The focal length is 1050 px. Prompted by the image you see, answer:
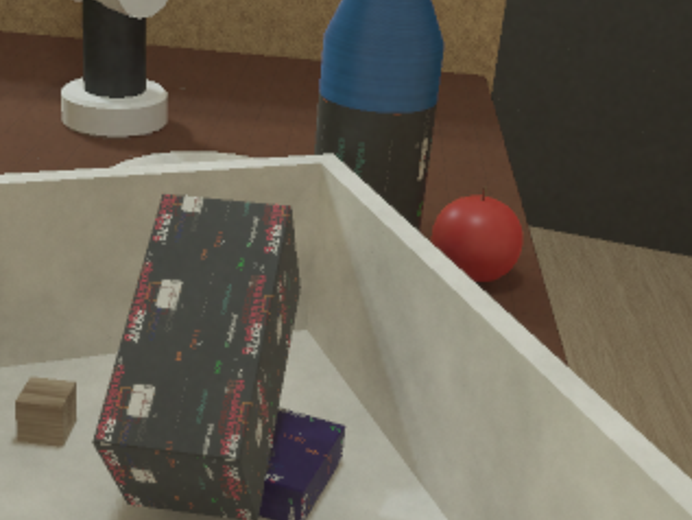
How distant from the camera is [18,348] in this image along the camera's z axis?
61.3 centimetres

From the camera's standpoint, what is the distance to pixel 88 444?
55.5cm

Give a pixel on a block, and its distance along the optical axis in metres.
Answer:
(46,411), 0.542 metres

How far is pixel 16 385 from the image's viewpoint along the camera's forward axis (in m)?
0.599

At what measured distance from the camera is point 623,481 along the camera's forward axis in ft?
1.288

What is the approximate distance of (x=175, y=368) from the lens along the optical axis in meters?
0.456

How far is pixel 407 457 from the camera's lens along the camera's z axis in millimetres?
565

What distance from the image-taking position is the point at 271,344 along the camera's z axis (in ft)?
1.592

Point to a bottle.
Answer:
[385,46]

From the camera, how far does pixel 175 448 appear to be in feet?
1.430

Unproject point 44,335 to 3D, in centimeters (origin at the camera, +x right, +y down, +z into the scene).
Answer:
(-18.0, 4.5, 61.7)

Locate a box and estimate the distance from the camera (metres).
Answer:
(204, 359), 0.458 metres
